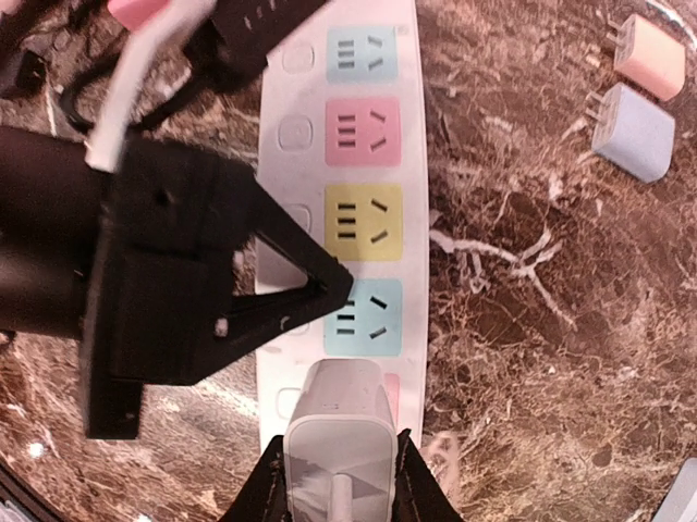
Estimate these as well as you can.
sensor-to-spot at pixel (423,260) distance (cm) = 16
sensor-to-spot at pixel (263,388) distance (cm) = 17
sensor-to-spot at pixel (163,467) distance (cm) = 21
